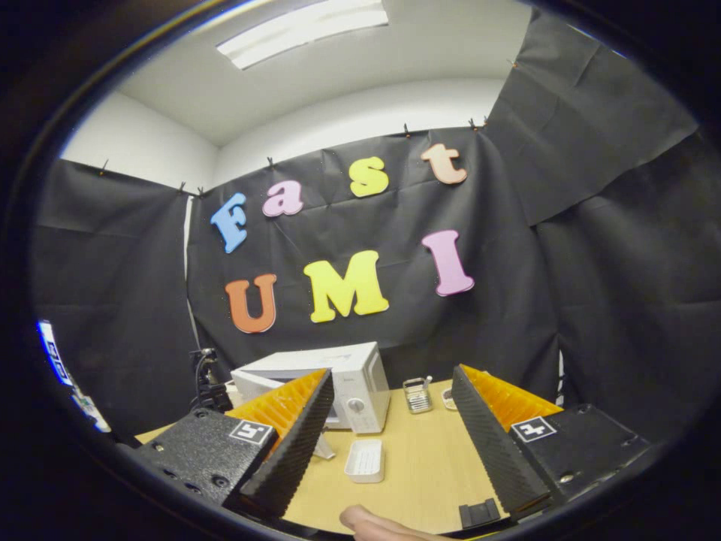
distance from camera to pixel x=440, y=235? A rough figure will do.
100 centimeters
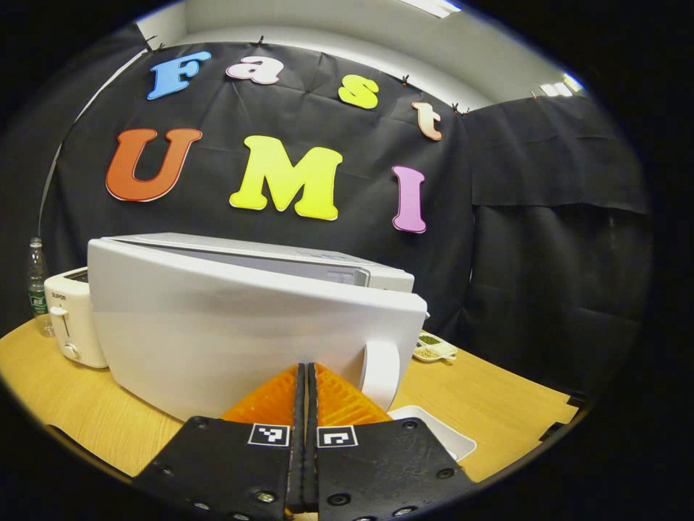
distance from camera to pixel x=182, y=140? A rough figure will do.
48 centimeters
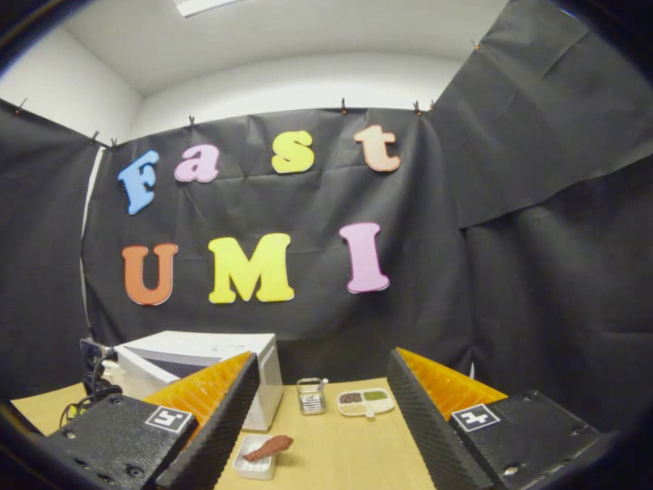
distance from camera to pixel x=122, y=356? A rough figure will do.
47 centimeters
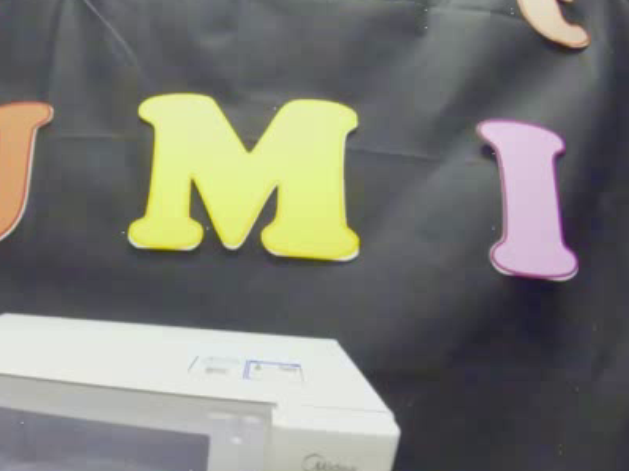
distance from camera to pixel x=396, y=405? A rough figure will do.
74 centimeters
